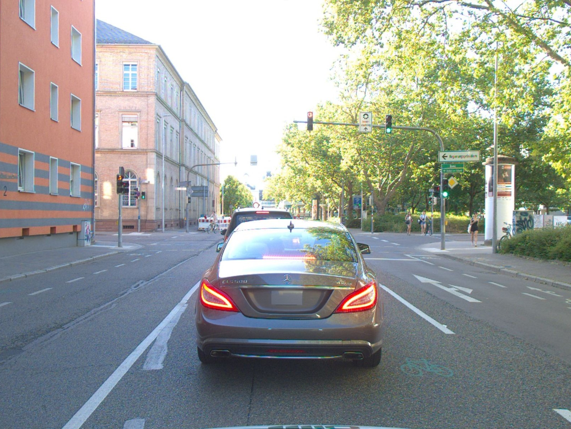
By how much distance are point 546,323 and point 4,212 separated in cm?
1596

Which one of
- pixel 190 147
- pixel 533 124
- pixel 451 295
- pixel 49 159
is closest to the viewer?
pixel 451 295

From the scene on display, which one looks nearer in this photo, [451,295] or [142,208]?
[451,295]

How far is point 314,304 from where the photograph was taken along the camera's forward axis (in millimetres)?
5060

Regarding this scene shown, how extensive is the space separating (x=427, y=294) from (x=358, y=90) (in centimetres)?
4056

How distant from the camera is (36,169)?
67.3ft

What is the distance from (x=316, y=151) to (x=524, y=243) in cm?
4669

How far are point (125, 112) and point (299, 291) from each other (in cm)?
4173

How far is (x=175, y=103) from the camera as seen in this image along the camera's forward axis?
2103 inches

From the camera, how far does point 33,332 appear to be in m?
7.81

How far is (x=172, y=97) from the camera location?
52339 millimetres

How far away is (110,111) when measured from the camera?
4402cm

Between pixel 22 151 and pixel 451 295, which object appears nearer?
pixel 451 295

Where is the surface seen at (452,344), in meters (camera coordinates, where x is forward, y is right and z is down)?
(6.91, 1.99, 1.48)

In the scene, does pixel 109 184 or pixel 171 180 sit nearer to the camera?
pixel 109 184

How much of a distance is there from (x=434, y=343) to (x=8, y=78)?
16504 millimetres

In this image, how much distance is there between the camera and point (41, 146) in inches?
825

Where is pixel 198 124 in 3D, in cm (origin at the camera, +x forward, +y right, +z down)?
(6894, -1038, -1019)

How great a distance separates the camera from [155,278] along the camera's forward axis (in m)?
14.3

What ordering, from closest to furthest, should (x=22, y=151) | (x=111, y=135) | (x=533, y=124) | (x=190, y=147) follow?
(x=22, y=151)
(x=111, y=135)
(x=533, y=124)
(x=190, y=147)

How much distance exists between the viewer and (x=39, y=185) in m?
20.8

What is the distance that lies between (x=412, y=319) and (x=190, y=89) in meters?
52.7

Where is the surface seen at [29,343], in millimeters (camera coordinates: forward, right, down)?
(7090, -3147, 1508)
